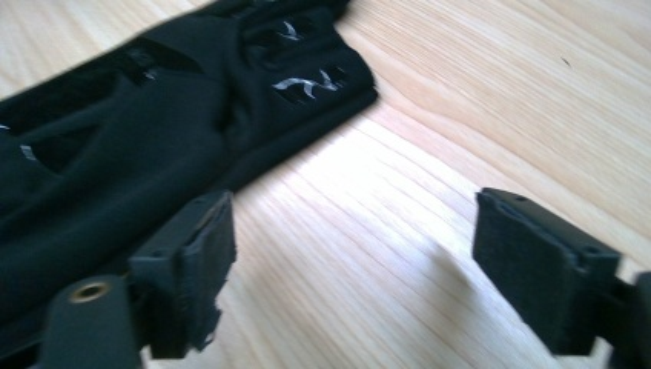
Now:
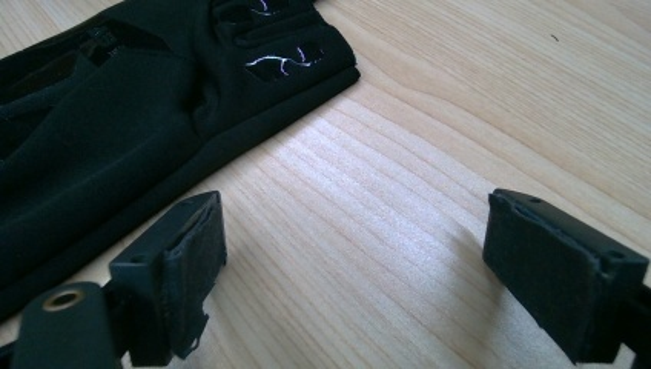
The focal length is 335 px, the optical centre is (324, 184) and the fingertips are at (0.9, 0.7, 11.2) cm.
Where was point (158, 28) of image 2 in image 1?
[192, 50]
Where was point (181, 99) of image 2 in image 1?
[216, 119]
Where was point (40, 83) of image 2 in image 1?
[86, 102]
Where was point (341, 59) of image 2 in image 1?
[361, 80]
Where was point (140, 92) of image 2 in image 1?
[176, 112]
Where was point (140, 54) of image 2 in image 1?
[176, 75]
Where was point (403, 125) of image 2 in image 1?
[420, 146]
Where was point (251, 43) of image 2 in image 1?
[278, 66]
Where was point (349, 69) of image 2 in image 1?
[368, 90]
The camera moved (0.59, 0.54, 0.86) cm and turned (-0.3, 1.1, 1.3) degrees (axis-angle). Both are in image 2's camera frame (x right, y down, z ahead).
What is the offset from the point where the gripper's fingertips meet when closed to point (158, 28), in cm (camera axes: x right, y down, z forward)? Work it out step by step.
Match in image 1: (192, 50)
Lens distortion: small
Without the rotation = (192, 50) rotated by (0.3, -1.1, -1.3) degrees = (181, 50)
Parallax in x = 181 - 158 = 23 px
Pixels from centre = 181 - 324 = -143 px
Depth = (focal length · move right - pixels from centre · move ahead) / parallax = (335 · 0.59 - (-143) · 0.86) / 23 = (197.65 - (-122.98)) / 23 = 320.63 / 23 = 13.9 cm
Right of the camera = (x - centre x) · depth / focal length = (158 - 324) · 13.9 / 335 = -6.9 cm
Down from the camera = (y - centre y) · depth / focal length = (28 - 184) · 13.9 / 335 = -6.5 cm
From the fingertips = (right, down, depth) - fingertips = (-6.9, -6.5, 13.9) - (0.9, 0.7, 11.2) = (-7.8, -7.2, 2.7) cm
Between the fingers? no
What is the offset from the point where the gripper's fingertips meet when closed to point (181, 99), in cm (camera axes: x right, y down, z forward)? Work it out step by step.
Match in image 1: (216, 119)
Lens distortion: small
Without the rotation = (216, 119) rotated by (0.3, -1.1, -1.3) degrees = (207, 119)
Parallax in x = 207 - 181 = 26 px
Pixels from centre = 207 - 324 = -117 px
Depth = (focal length · move right - pixels from centre · move ahead) / parallax = (335 · 0.59 - (-117) · 0.86) / 26 = (197.65 - (-100.62)) / 26 = 298.27 / 26 = 11.5 cm
Right of the camera = (x - centre x) · depth / focal length = (181 - 324) · 11.5 / 335 = -4.9 cm
Down from the camera = (y - centre y) · depth / focal length = (99 - 184) · 11.5 / 335 = -2.9 cm
From the fingertips = (right, down, depth) - fingertips = (-4.9, -2.9, 11.5) - (0.9, 0.7, 11.2) = (-5.8, -3.6, 0.3) cm
Between the fingers? no
